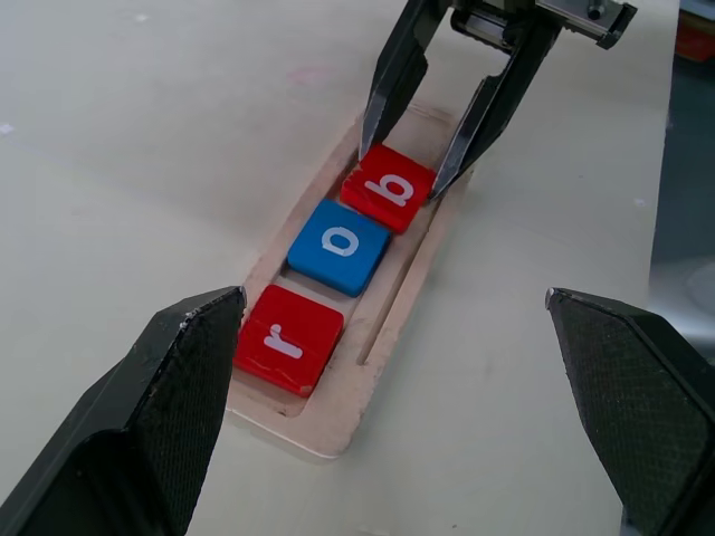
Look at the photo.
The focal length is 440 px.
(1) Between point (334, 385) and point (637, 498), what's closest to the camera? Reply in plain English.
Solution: Point (637, 498) is closer to the camera.
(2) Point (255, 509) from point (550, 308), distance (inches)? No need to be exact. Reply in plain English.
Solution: The distance is about 4 in.
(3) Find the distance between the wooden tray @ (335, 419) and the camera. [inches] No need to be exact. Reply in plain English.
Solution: The camera is 6 in from the wooden tray @ (335, 419).
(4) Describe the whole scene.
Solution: A narrow wooden tray holding three letter tiles, two red and one blue, sits on a pale tabletop. Dark gripper fingers reach in from the top towards the red tile at the far end of the tray. Two larger black gripper jaws frame the view at the lower left and right.
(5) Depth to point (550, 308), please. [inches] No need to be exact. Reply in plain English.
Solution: That's 4 in.
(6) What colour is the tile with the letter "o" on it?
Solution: The tile with the letter "o" is blue.
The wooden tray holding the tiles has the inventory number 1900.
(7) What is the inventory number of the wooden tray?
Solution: The wooden tray's inventory number is 1900.
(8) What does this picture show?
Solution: It shows a gripper reaching for one of three coloured letter tiles in a wooden tray on a light table.
